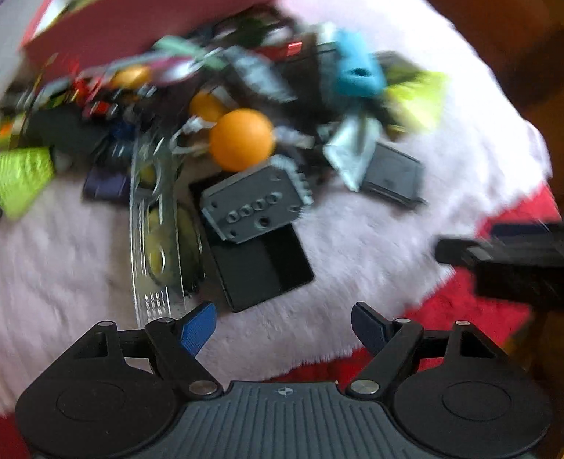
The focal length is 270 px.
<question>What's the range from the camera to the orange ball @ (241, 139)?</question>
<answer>About 15.9 centimetres.</answer>
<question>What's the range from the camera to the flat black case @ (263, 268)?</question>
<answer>About 17.9 centimetres.</answer>
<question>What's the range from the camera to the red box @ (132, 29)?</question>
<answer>About 17.5 centimetres.</answer>
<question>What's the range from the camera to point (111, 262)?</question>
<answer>About 19.1 centimetres.</answer>
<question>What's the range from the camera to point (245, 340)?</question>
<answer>About 19.2 centimetres.</answer>
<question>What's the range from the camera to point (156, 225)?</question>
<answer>About 17.6 centimetres.</answer>
